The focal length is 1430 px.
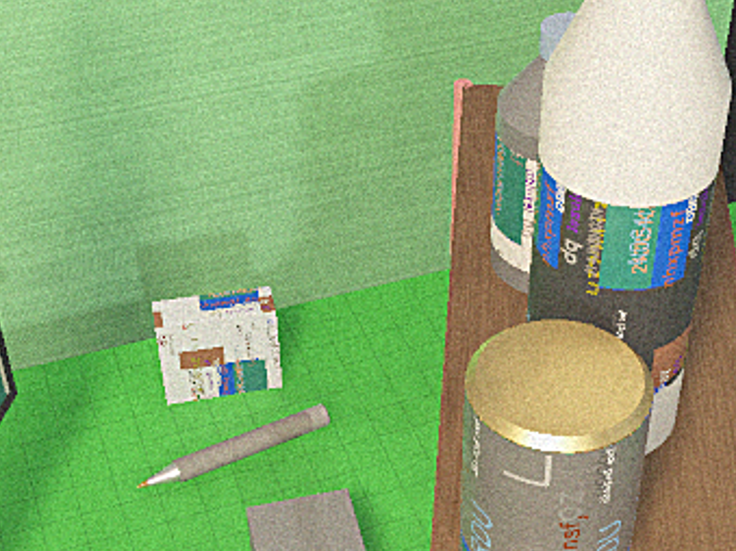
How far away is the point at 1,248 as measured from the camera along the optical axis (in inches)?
46.80

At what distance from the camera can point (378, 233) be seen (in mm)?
1310

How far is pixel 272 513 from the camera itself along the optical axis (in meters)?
0.927

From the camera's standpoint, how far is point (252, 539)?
91.1 cm

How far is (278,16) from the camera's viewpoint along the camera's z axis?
114.0 cm

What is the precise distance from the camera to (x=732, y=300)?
751 mm

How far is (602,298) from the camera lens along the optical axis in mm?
600

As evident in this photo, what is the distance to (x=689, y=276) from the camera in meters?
0.605
